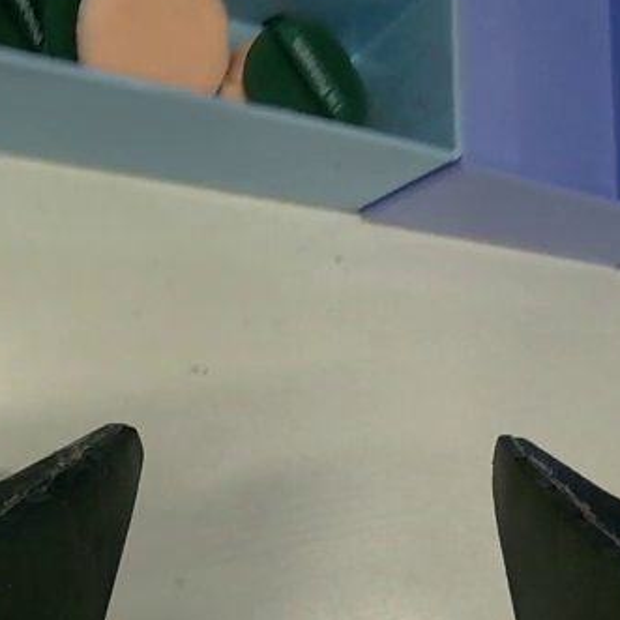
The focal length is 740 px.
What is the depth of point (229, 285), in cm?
28.6
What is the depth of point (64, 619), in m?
0.11
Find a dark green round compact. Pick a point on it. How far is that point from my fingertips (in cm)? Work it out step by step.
Where the fingertips would meet: pixel (310, 448), depth: about 14.9 cm
Dark green round compact: pixel (300, 70), depth: about 27.6 cm
Forward = object depth - fingertip depth = 27.6 - 14.9 = 12.7 cm
Right of the fingertips: about -0.9 cm
Down from the fingertips: about -12.8 cm
Distance = sqrt(forward^2 + right^2 + down^2) = sqrt(12.7^2 + (-0.9)^2 + (-12.8)^2) = 18.1 cm
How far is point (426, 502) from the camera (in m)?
0.32
